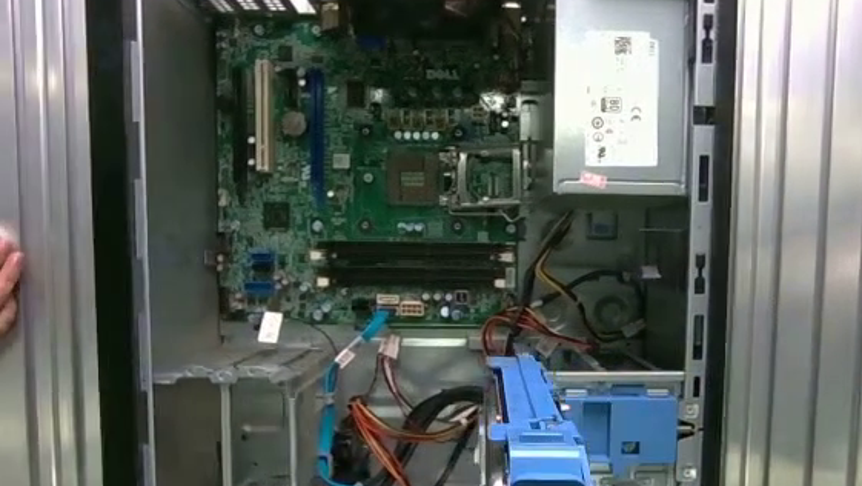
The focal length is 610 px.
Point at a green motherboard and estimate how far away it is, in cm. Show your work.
Position in the image: (371, 182)
Edges: (218, 173), (517, 173)
Span in the image = 517 - 218 = 299 px
Physical span: about 23.9 cm
Distance = focal length * physical span / span in the image = 610 * 23.9 / 299 = 48.8 cm
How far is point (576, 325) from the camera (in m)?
0.51
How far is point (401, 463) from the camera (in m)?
0.45
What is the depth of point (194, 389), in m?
0.44
